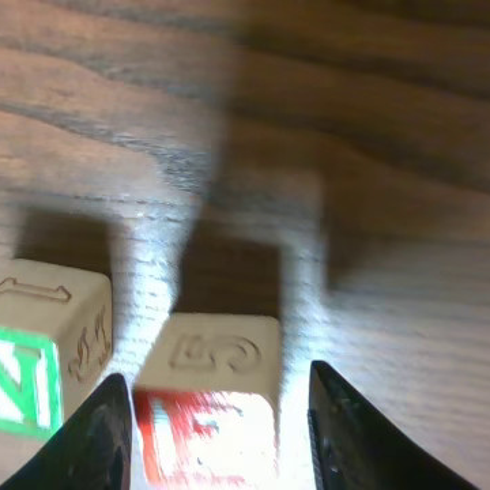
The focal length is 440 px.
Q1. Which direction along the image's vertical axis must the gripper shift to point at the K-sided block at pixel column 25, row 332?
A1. up

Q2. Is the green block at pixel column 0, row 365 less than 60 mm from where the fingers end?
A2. Yes.

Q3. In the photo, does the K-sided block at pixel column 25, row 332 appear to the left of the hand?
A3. Yes.

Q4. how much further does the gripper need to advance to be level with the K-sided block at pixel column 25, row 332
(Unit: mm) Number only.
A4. 5

